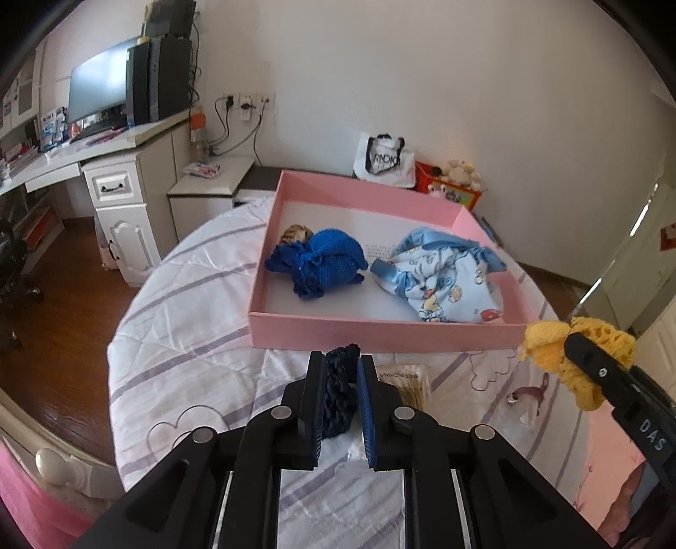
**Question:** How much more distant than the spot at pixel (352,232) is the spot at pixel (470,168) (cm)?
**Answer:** 75.2

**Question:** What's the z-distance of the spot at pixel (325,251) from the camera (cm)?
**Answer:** 24.1

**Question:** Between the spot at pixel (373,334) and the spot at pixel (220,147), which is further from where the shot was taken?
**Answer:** spot at pixel (220,147)

